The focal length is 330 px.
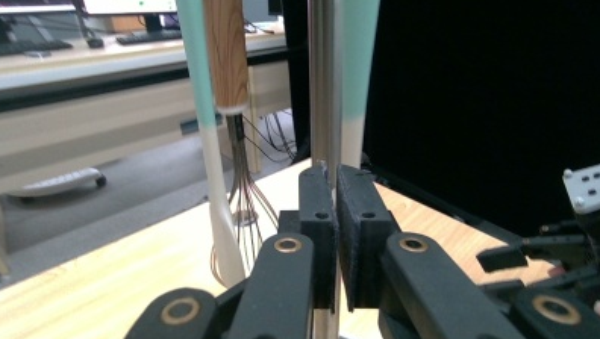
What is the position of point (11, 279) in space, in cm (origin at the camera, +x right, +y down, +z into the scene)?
(-108.1, 41.1, 120.7)

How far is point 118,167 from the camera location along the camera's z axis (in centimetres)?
194.2

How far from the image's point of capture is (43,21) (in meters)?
1.593

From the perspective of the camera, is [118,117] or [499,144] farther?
[118,117]

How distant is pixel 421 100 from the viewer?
107.0 centimetres

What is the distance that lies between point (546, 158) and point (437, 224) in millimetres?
548

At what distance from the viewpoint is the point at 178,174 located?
1.852 metres

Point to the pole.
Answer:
(323, 76)

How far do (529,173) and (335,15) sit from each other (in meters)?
0.979

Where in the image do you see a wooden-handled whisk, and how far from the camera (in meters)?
[229,61], 0.159 meters

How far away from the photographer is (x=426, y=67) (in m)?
1.021

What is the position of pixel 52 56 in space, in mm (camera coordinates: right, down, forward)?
(-884, -403, 1162)

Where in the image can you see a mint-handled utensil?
(211, 144)

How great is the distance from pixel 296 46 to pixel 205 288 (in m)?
1.179

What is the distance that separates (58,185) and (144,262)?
1.494 meters

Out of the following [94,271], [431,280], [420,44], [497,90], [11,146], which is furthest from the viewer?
[11,146]

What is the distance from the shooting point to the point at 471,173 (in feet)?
3.345

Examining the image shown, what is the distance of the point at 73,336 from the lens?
0.363 m

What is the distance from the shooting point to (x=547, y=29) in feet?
2.500

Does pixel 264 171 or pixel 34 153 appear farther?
pixel 264 171
